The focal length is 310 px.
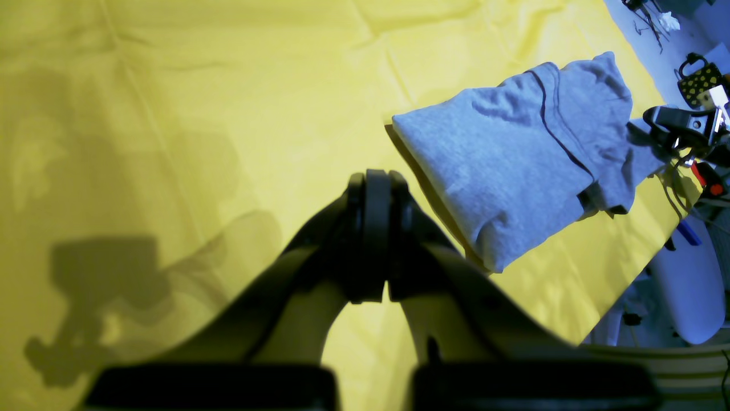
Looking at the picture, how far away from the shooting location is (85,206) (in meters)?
0.18

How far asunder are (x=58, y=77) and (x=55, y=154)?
0.05m

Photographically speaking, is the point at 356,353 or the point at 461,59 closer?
the point at 356,353

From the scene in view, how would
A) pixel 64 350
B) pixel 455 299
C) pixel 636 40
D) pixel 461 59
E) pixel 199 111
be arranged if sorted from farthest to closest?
1. pixel 636 40
2. pixel 461 59
3. pixel 199 111
4. pixel 64 350
5. pixel 455 299

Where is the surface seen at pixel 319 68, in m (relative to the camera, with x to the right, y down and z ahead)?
(-0.046, -0.126, 0.277)

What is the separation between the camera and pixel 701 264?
3.525ft

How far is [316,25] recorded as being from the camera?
289mm

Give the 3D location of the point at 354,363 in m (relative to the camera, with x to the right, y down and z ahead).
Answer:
(-0.012, 0.110, 0.221)

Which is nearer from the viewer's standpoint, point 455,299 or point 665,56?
point 455,299

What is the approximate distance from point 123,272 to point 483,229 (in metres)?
0.27

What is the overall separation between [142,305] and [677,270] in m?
1.44

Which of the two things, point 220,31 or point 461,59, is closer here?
point 220,31

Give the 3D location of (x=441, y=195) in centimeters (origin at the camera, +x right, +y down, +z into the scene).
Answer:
(6.5, -1.2, 28.7)

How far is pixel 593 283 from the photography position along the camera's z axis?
36.1 cm

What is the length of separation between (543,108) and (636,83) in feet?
1.41

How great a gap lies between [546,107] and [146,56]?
40.4 cm

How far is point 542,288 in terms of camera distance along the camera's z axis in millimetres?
323

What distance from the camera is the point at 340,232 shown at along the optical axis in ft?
0.30

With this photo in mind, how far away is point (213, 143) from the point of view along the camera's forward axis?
220 mm

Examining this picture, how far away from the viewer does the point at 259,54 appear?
255 mm

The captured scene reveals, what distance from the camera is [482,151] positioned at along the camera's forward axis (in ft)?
1.04

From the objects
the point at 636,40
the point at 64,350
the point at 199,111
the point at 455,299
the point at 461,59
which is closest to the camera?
the point at 455,299

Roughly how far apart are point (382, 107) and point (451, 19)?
19.3 centimetres
